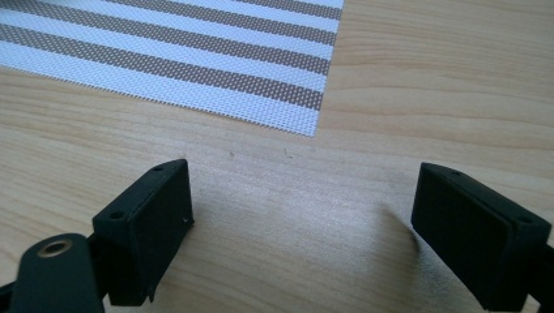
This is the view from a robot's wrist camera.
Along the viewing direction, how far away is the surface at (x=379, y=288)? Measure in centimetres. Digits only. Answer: 9.4
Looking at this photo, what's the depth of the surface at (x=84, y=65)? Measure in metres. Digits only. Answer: 0.137
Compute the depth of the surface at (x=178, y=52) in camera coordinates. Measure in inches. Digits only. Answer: 5.6
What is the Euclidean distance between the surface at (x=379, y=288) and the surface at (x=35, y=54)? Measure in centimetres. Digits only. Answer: 18.5
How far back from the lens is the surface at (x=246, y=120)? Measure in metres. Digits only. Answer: 0.125
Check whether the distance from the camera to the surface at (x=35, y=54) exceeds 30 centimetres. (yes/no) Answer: no
